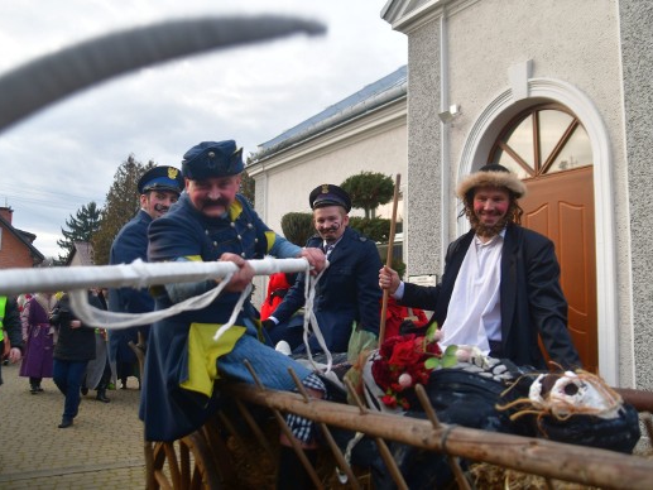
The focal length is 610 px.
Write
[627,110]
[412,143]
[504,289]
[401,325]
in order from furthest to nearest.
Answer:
[412,143]
[627,110]
[401,325]
[504,289]

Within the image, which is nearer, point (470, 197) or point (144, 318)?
point (144, 318)

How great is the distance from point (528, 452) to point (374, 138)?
875 centimetres

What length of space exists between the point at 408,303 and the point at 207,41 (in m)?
3.06

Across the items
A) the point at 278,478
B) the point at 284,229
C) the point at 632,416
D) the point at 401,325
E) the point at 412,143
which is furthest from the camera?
the point at 284,229

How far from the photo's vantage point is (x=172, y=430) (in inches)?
95.6

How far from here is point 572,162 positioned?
5.44m

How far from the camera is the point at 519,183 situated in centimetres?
305

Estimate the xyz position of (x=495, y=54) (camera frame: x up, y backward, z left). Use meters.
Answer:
(1.81, -5.81, -1.61)

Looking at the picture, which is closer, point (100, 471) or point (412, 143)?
point (100, 471)

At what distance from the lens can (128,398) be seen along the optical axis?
9.81 meters

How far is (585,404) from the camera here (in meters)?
1.89

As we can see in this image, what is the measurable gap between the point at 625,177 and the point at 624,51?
951 mm

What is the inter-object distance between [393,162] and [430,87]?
2.84 m

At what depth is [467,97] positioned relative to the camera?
6.11 meters

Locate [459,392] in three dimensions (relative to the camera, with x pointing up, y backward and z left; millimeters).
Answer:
(-538, -2226, -485)

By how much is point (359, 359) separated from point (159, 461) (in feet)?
4.66

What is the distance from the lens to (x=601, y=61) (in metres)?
4.90

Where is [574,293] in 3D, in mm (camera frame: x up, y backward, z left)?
(-412, -5171, -2096)

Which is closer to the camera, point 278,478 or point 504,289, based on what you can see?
point 278,478

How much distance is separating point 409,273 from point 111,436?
380 cm

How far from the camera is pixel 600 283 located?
4734mm

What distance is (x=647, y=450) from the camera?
8.29 feet
